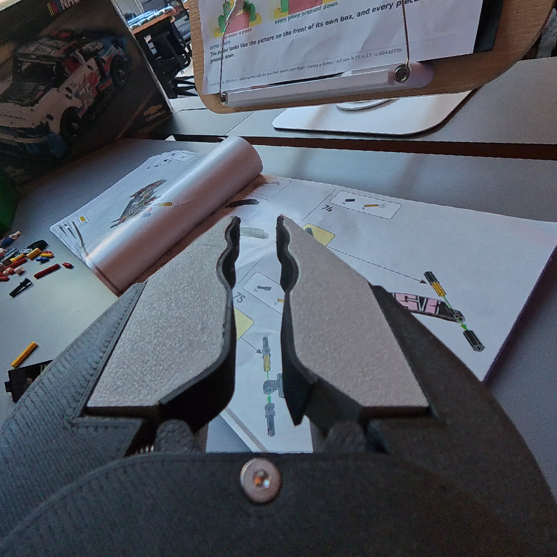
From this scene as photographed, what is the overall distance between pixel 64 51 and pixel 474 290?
75.5 centimetres

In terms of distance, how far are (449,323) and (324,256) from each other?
106 mm

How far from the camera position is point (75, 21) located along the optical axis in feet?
1.748

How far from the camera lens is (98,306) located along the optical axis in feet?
0.964

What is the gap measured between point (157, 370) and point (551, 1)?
0.290 meters

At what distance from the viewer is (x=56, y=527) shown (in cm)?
4.6

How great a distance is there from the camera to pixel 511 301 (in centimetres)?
17.6

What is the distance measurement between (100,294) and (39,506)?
0.290 m

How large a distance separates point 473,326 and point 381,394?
0.424 feet

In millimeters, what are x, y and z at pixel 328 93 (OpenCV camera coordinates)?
(42, -161, 277)

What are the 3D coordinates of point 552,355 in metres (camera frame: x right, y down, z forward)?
(0.120, 0.033, 0.158)

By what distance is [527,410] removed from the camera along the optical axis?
14.8cm

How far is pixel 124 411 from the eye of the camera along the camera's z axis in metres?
0.064

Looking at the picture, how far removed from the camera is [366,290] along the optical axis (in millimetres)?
96

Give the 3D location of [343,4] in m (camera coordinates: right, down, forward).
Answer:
(0.052, -0.224, 0.256)

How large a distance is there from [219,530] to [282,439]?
0.421 feet

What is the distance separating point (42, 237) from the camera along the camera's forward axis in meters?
0.448

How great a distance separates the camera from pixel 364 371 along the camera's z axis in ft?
0.242
